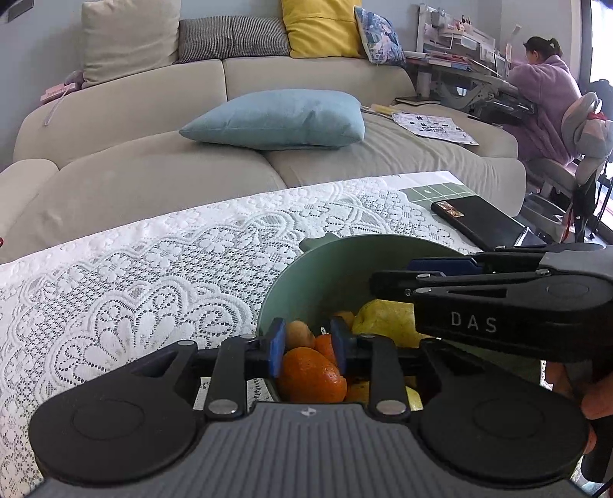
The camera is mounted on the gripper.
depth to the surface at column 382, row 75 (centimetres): 119.6
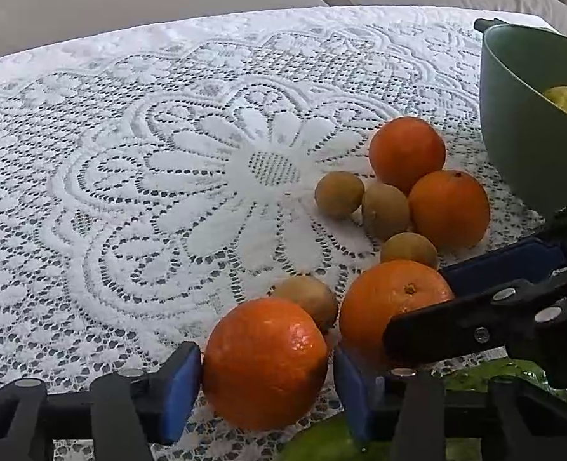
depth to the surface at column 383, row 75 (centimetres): 39.7
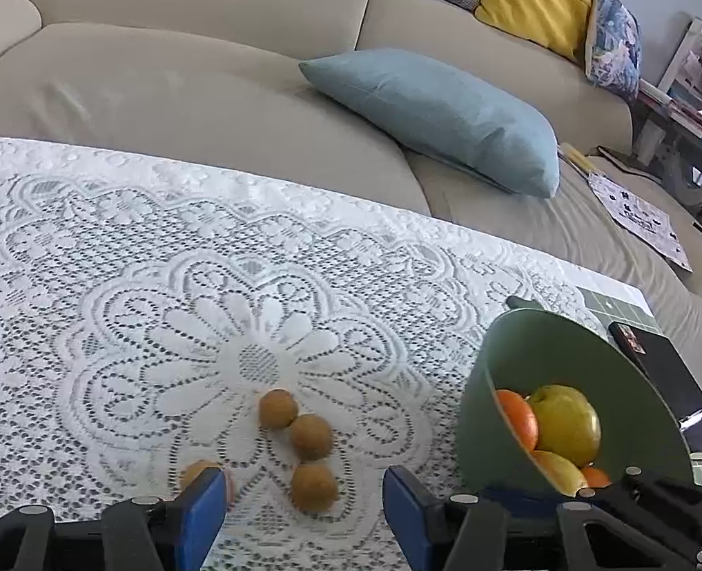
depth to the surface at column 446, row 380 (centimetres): 40.1
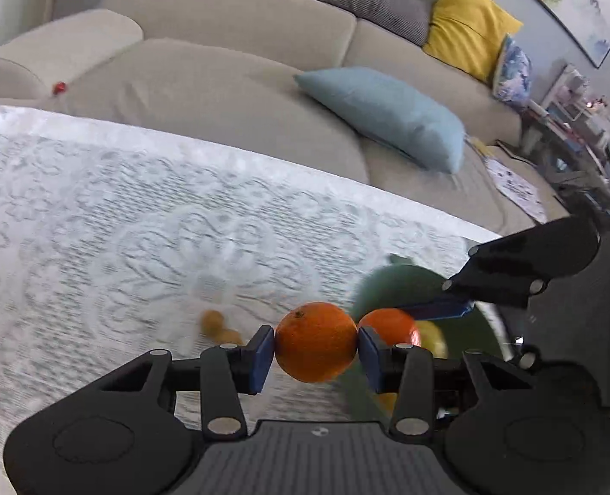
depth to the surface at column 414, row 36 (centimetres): 103.7
